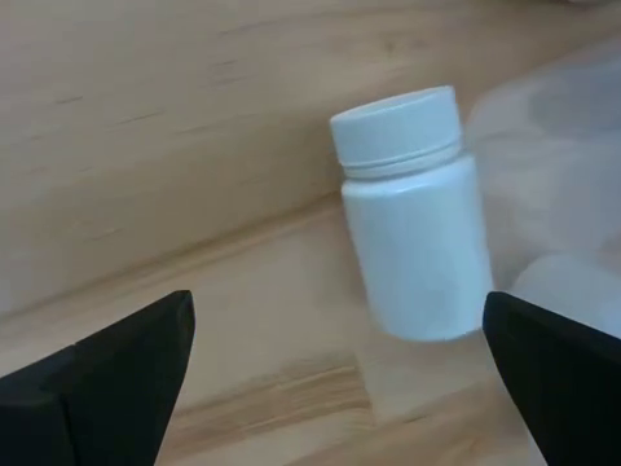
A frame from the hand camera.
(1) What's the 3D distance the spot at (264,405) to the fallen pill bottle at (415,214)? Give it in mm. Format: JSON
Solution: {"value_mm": 112}
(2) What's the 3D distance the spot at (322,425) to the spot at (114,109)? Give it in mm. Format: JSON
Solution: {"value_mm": 158}
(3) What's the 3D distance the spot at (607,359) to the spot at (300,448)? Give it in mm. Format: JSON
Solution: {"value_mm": 154}
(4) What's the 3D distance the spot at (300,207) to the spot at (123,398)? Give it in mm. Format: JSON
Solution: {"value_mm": 106}
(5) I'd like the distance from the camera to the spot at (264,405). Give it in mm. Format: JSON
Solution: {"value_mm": 182}
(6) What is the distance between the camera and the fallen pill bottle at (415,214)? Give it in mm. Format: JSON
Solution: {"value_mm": 125}
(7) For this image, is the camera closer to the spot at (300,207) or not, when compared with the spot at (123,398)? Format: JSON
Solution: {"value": false}
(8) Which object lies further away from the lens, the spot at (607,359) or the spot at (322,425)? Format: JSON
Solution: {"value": "spot at (322,425)"}
